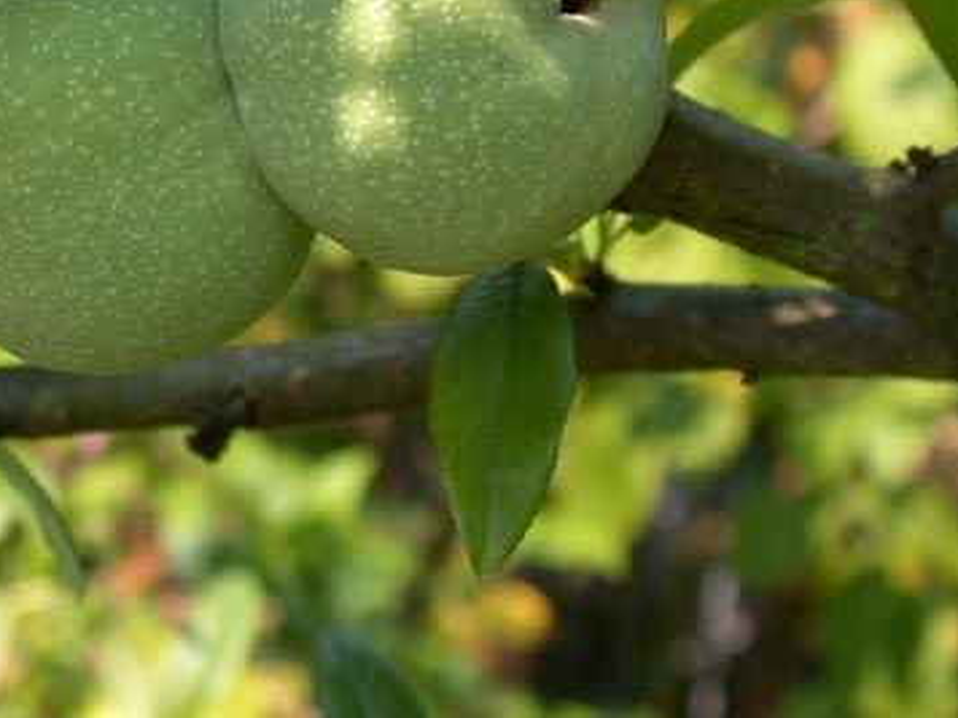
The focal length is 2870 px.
Input: What is the maximum extent of the narrow pointed leaf at (501, 404)? Tell me briefly.
Output: close to 38 mm
Input: Find the distance between the narrow pointed leaf at (501, 404) and the camera. Tell me briefly.
Output: Depth: 348 mm.
Input: Given the tree branch at (386, 361) and the green fruit at (442, 25), return the one farther from the camera. Answer in a sentence.
Output: The tree branch is farther.
Input: Measured side to side, is the narrow pointed leaf at (501, 404) larger than 30 mm?
Output: Nope.
